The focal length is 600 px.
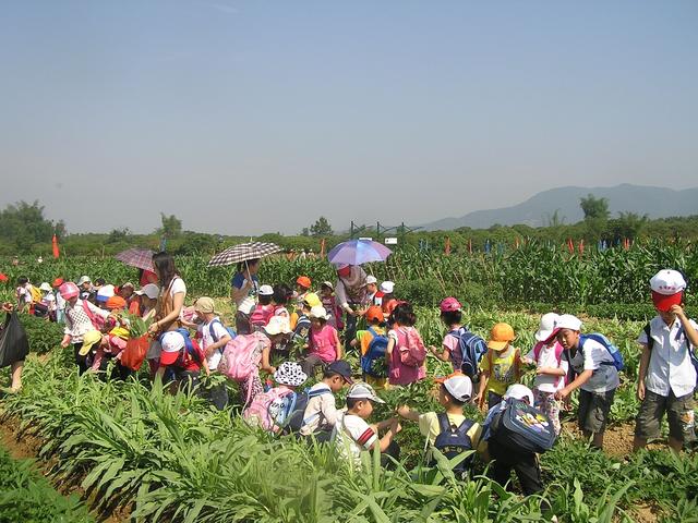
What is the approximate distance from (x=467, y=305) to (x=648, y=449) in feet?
25.4

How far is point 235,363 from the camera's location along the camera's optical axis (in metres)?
6.32

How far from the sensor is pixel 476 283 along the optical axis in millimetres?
18062

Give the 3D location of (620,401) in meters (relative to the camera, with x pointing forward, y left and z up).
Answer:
(6.50, -2.93, -1.52)

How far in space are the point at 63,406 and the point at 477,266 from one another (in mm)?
14522

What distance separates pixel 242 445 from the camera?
14.5 feet

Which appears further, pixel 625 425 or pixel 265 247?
pixel 265 247

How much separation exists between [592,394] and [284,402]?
2660 millimetres

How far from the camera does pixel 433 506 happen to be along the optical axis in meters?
3.35

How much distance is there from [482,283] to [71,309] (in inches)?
513

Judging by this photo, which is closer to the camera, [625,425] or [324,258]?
[625,425]

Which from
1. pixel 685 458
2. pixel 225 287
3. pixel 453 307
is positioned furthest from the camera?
pixel 225 287

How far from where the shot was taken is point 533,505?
372 centimetres

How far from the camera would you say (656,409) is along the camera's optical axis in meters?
5.01

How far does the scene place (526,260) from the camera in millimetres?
17406

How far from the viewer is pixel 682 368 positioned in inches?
193

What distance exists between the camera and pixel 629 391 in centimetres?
668

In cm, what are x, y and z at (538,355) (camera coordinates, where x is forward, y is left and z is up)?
(517, -163, -81)

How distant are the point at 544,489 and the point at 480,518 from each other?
98cm

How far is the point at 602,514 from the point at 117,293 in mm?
10227

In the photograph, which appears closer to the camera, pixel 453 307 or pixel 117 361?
pixel 453 307

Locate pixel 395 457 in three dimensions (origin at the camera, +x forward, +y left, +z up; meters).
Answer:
(4.56, -0.35, -1.49)

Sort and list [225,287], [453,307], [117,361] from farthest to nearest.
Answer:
[225,287] > [117,361] > [453,307]
